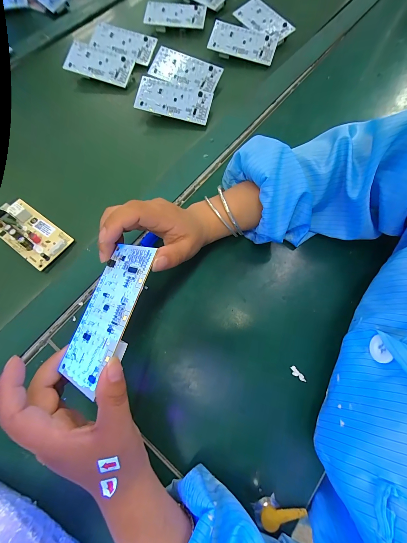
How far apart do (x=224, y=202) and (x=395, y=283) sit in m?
0.173

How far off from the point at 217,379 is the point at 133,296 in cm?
14.2

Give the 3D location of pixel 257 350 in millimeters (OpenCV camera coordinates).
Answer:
(59, 88, 270)

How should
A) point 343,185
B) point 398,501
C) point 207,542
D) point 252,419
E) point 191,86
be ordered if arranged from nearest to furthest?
point 398,501
point 207,542
point 252,419
point 343,185
point 191,86

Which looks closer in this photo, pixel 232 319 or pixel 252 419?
pixel 252 419

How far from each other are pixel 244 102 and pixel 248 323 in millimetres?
376

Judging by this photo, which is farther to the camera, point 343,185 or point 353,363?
point 343,185

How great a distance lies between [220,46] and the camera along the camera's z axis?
1.371 ft

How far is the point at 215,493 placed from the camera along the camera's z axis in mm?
207

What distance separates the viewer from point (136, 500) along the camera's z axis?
17.1 cm

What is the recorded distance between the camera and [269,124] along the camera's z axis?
0.389m

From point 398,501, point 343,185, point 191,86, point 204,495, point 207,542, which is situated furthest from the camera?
point 191,86

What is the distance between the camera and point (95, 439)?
162 millimetres

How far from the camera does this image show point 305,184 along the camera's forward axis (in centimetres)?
26.6

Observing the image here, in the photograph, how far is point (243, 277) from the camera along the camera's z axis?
11.80 inches

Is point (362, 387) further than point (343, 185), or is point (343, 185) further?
point (343, 185)

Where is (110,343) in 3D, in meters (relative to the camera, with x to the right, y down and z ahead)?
(-0.068, 0.053, 0.178)

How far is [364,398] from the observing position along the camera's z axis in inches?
6.79

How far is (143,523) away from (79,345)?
132mm

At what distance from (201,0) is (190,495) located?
2.491ft

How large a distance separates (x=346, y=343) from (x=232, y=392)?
0.401 feet

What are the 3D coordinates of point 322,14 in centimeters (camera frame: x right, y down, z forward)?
(27.7, -59.7, 56.5)

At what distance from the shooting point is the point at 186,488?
199 mm
